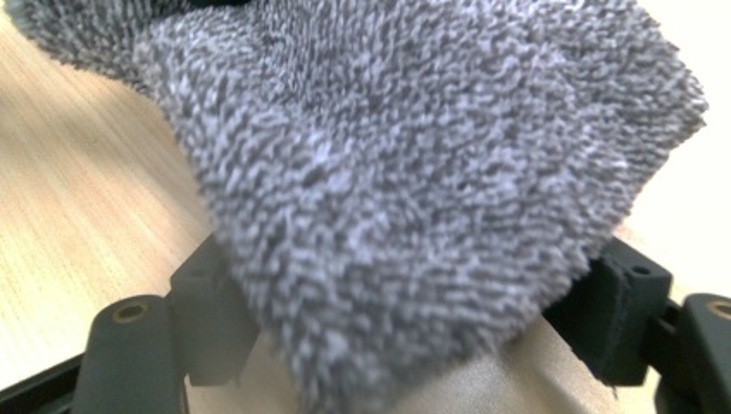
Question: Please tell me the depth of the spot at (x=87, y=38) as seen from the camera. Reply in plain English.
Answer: That's 0.078 m.

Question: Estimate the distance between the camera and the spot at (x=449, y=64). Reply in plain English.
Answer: That's 0.064 m.

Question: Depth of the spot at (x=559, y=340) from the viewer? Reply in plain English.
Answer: 0.095 m, roughly.

